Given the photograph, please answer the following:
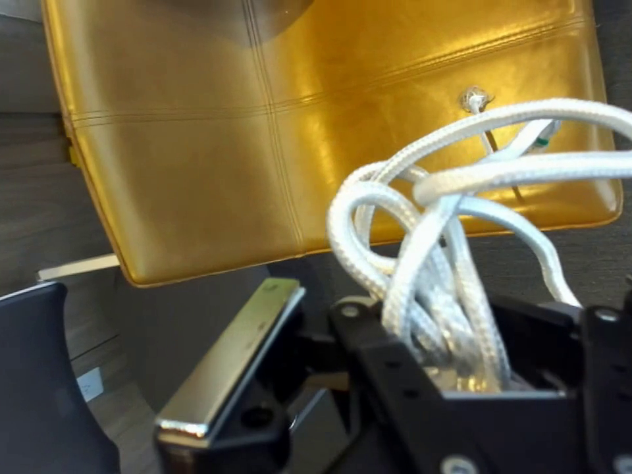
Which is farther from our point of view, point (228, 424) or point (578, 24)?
point (578, 24)

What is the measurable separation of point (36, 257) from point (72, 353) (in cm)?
30.1

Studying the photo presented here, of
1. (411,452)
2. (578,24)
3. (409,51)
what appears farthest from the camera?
(409,51)

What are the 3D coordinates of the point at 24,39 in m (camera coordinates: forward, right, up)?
(0.689, -0.399, 0.271)

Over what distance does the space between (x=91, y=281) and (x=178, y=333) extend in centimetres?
32.4

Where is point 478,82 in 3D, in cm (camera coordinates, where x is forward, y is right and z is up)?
(57.4, 19.7, 18.7)

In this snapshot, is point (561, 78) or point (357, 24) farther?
point (357, 24)

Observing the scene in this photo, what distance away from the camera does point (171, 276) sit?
0.534 m

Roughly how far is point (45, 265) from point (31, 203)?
0.174 m

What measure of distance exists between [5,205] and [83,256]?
246mm

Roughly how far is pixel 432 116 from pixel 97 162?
1.274 feet

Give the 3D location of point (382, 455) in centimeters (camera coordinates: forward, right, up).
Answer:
(8.2, 1.1, -3.7)

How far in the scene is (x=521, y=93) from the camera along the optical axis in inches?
21.90

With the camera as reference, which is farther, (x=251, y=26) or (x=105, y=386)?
(x=105, y=386)

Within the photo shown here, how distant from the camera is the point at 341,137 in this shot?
660 mm

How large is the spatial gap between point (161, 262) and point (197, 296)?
847 mm

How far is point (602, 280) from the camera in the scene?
1.201 meters

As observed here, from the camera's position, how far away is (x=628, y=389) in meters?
0.083

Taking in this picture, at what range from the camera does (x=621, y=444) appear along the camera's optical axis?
0.070 metres

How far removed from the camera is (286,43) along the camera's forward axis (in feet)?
2.162

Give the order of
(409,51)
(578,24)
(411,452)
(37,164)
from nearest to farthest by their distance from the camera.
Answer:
(411,452) → (578,24) → (409,51) → (37,164)

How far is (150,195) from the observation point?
0.525 m

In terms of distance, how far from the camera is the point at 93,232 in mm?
1507
